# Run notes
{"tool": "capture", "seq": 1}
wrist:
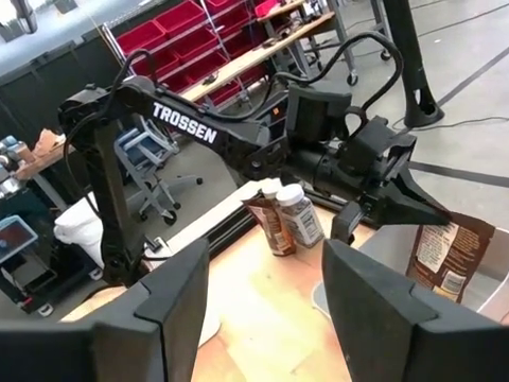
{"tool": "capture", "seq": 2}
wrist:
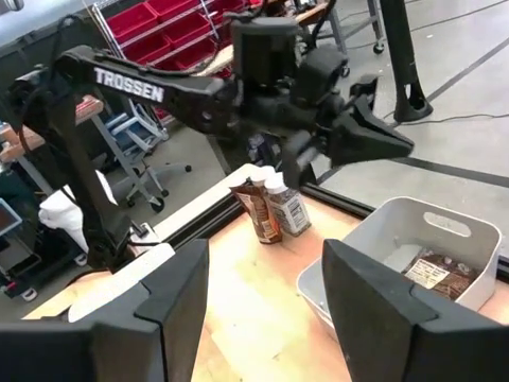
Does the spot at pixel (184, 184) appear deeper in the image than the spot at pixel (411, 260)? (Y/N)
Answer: Y
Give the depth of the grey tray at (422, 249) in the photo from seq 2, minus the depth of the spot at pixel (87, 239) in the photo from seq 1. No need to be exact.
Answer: -1.6 meters
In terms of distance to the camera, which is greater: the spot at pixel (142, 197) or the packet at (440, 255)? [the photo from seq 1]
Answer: the spot at pixel (142, 197)
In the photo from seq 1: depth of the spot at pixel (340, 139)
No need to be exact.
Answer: 0.4 meters
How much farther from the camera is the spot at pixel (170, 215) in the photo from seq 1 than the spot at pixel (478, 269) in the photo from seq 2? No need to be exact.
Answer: 2.3 meters
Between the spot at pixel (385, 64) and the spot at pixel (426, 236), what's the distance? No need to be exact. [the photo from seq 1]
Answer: 3.7 meters
